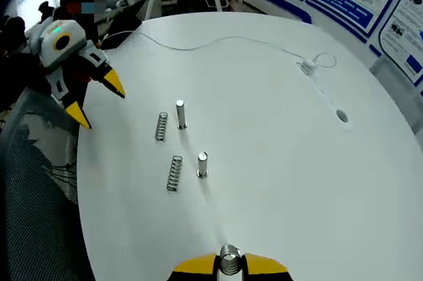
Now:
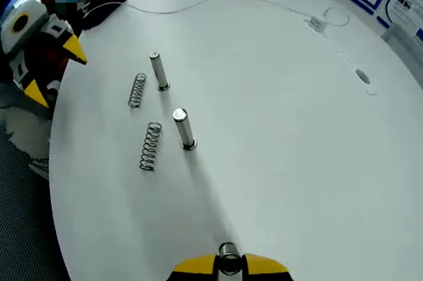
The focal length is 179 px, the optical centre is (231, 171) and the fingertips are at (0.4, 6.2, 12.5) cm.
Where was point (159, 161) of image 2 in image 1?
[180, 184]
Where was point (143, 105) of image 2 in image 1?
[166, 139]
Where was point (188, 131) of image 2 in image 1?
[205, 166]
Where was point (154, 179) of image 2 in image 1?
[177, 198]
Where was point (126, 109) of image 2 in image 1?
[153, 140]
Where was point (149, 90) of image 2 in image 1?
[170, 126]
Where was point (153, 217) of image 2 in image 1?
[175, 226]
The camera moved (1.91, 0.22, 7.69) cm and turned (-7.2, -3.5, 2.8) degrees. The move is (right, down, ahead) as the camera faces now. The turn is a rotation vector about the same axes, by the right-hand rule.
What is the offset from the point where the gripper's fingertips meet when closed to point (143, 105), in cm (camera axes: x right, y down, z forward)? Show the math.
In image 1: (166, 139)
Lens distortion: too large to triangulate
Depth ≈ 19.7 cm
Right of the camera ≈ -11.1 cm
Down from the camera ≈ -8.4 cm
Offset = (right, down, depth) - fingertips = (-11.1, -8.4, 19.7) - (0.4, 6.2, 12.5) = (-11.5, -14.6, 7.2) cm
Between the fingers? no
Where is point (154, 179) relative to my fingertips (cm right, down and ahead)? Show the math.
In image 1: (177, 198)
Lens distortion: small
Corrected for the turn = (177, 198) rotated by (7.2, 3.5, -2.8) degrees = (190, 177)
Shift in x = 190 - 154 = 36 px
Pixels from centre = 190 - 231 = -41 px
Depth = (focal length × move right - pixels from centre × move ahead) / shift = (179 × 1.91 - (-41) × 7.69) / 36 = (341.89 - (-315.29)) / 36 = 657.18 / 36 = 18.3 cm
Right of the camera ≈ -8.3 cm
Down from the camera ≈ 0.9 cm
Offset = (right, down, depth) - fingertips = (-8.3, 0.9, 18.3) - (0.4, 6.2, 12.5) = (-8.7, -5.3, 5.8) cm
Between the fingers? no
